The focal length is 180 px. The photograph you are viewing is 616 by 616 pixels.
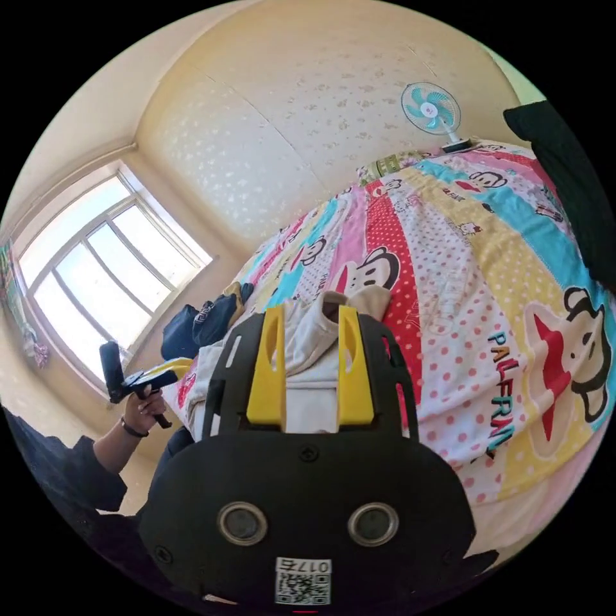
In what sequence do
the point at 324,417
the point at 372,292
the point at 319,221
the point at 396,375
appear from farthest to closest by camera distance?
1. the point at 319,221
2. the point at 372,292
3. the point at 324,417
4. the point at 396,375

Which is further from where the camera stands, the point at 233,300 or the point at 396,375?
the point at 233,300

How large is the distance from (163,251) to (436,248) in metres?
2.301

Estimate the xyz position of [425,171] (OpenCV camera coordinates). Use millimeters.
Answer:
(556, -687, 582)

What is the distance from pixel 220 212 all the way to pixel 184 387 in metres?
1.796

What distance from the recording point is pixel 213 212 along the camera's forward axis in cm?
163.3

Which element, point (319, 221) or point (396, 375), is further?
point (319, 221)

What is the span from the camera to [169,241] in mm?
1560

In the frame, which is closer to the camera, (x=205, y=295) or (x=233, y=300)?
(x=233, y=300)

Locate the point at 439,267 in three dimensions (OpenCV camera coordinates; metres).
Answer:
(0.211, -0.077, 0.238)

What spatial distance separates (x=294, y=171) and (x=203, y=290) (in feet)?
4.543

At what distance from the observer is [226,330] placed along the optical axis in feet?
2.198

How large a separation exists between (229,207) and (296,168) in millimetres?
825

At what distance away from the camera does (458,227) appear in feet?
0.838

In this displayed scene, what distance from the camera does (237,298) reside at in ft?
2.355

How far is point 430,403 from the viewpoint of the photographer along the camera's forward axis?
0.128 m

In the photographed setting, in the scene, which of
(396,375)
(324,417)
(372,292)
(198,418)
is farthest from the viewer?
(198,418)

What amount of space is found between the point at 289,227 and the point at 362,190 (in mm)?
748

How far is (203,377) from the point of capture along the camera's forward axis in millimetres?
410

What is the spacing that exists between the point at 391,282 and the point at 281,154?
1498mm

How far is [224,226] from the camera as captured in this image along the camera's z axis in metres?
1.749

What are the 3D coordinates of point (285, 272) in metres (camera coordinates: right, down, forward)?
(-0.090, -0.166, 0.679)

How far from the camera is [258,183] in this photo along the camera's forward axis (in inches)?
51.56
